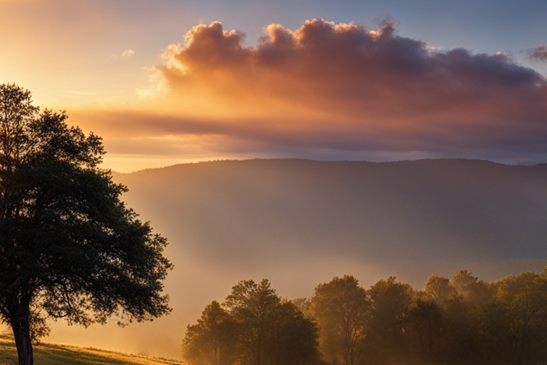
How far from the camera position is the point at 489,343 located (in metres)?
78.3

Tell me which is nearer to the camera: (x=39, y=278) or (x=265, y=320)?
(x=39, y=278)

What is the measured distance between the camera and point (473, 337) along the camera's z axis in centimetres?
7919

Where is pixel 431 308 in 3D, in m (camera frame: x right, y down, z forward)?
(25.21, 20.26, 79.92)

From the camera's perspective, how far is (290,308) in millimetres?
76784

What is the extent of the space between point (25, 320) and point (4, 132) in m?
8.20

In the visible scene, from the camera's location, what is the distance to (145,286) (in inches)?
835

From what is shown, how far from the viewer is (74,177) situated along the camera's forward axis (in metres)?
19.7

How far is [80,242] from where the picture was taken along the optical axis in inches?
783

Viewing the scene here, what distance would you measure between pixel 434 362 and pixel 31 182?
250 ft

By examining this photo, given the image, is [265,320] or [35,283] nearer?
[35,283]

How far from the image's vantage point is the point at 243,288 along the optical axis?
78842 mm

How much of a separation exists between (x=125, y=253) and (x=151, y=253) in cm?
146

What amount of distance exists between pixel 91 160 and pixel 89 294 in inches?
232

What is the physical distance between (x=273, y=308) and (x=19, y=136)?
60.0 metres

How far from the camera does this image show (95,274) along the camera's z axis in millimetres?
20378

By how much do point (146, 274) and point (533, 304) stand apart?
247 feet

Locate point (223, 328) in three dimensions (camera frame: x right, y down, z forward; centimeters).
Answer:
(-816, 2345, 7824)

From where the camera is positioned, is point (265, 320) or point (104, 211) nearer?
point (104, 211)

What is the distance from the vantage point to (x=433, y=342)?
80074 millimetres

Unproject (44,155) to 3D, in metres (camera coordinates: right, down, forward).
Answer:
(-9.66, -1.12, 20.46)
